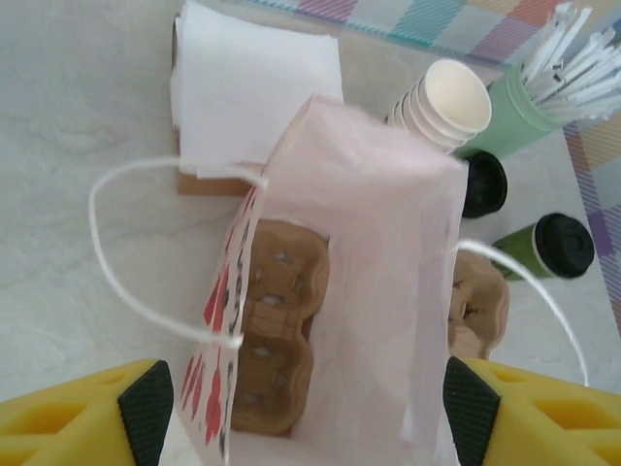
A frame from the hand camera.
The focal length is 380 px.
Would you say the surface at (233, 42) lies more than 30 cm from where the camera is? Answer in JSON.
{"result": true}
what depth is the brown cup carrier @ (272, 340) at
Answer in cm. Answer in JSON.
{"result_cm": 39.6}
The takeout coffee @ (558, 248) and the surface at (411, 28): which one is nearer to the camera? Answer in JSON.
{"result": "takeout coffee @ (558, 248)"}
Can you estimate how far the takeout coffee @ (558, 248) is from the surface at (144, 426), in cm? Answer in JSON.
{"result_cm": 52.8}
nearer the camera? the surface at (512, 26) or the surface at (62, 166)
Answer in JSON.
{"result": "surface at (62, 166)"}
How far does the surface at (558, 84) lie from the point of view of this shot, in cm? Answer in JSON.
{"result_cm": 44.1}
